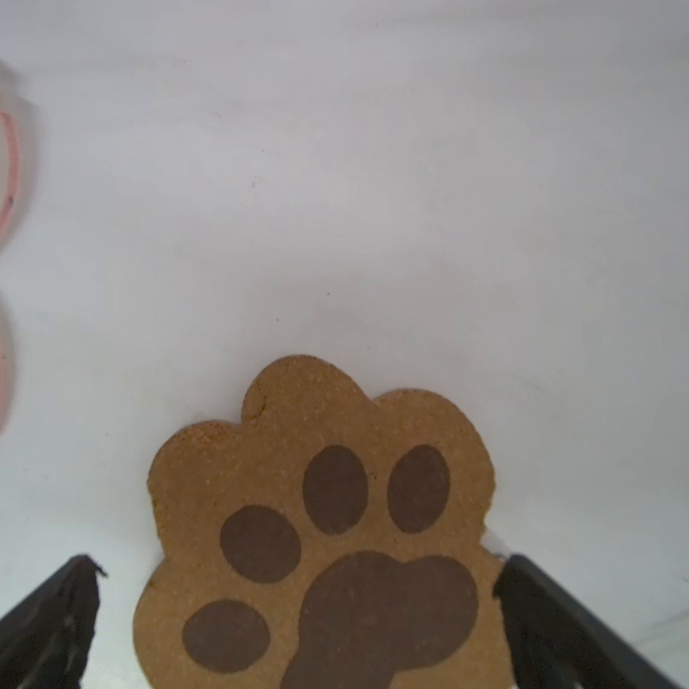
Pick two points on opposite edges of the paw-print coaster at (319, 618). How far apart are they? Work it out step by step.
Physical span ≈ 9.7 cm
Edges: (162, 543), (480, 543)
Span in pixels = 480 − 162 = 318 px
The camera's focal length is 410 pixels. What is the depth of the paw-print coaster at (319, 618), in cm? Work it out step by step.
Distance from the camera = focal length × physical span / span in pixels = 410 × 9.7 / 318 = 12.5 cm
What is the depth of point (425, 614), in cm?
12.5
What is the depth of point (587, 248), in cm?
13.9
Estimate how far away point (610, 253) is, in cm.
14.0
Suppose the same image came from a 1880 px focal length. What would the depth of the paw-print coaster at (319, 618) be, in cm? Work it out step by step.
Distance from the camera = focal length × physical span / span in pixels = 1880 × 9.7 / 318 = 57.3 cm
